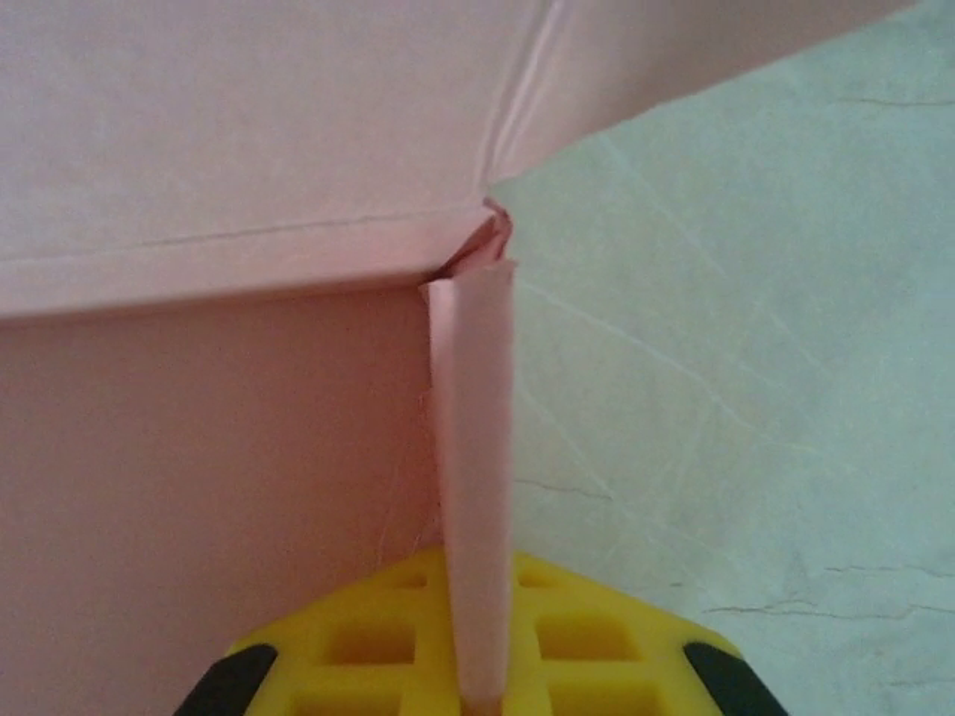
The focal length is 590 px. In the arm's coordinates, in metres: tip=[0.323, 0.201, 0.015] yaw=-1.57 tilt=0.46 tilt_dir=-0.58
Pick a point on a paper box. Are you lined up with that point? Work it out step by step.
Paper box: at (243, 182)
Where the gripper would land: (472, 568)
Gap right in the image ≈ -0.033 m
Gap up in the image ≈ 0.062 m
Image right, in the arm's axes = (cos(yaw), sin(yaw)) = (cos(-1.57), sin(-1.57)) = (0.001, -1.000)
Image up, in the arm's axes = (-sin(yaw), cos(yaw)) = (1.000, 0.001)
Move = gap right × image right + gap up × image up = -0.033 × (0.001, -1.000) + 0.062 × (1.000, 0.001) = (0.062, 0.033) m
Goal = tip + move = (0.323, 0.201) + (0.062, 0.033) = (0.385, 0.234) m
Length of the move = √(0.062² + 0.033²) = 0.070 m
Lined up (within 0.02 m)? 0.070 ≥ 0.02, so no
